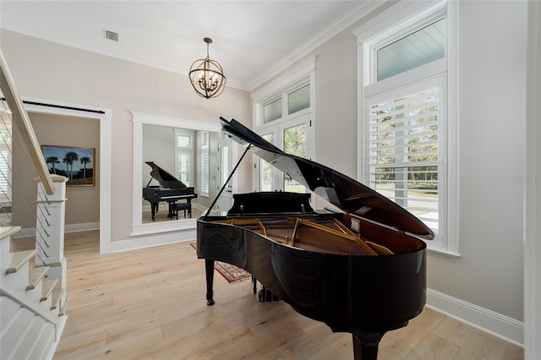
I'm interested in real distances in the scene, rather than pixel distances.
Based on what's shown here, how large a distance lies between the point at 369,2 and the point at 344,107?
1.16 meters

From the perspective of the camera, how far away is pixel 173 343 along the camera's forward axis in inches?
67.3

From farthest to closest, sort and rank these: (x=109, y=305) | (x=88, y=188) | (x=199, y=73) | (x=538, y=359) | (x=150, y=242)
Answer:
(x=88, y=188) → (x=150, y=242) → (x=199, y=73) → (x=109, y=305) → (x=538, y=359)

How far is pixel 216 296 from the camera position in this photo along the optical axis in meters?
2.37

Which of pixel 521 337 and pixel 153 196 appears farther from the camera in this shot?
pixel 153 196

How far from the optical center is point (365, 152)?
2.68 m

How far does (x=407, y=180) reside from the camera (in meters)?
2.33

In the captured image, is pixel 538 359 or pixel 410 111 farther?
pixel 410 111

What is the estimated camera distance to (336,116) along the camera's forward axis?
306 cm

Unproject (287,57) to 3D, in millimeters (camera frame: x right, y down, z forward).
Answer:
(291, -2053, 3805)

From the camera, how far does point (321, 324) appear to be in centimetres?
193

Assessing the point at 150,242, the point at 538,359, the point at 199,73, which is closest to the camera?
the point at 538,359

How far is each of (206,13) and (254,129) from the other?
231cm

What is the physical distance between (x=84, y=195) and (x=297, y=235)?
5.23 metres

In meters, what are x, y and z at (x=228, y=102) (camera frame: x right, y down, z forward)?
(-0.88, -1.62, 4.74)

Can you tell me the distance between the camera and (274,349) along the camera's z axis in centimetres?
165

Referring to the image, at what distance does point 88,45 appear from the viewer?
135 inches

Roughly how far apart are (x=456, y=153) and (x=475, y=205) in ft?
1.54

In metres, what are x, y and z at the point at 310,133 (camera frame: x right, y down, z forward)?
(0.62, -0.71, 3.49)

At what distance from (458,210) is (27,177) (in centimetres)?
625

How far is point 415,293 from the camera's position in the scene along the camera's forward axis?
44.4 inches

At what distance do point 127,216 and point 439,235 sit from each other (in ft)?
14.1

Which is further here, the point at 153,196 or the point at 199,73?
the point at 153,196
